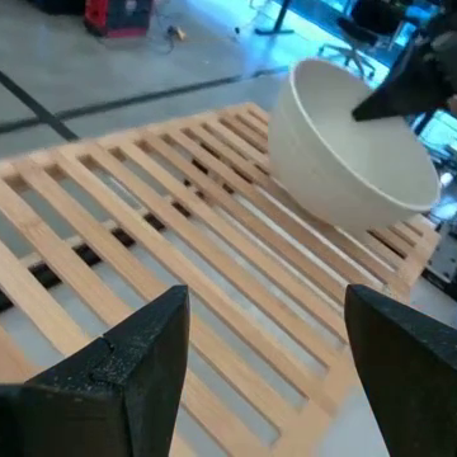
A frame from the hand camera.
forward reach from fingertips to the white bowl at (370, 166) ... 263 mm
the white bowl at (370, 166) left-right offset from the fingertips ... 111 mm right
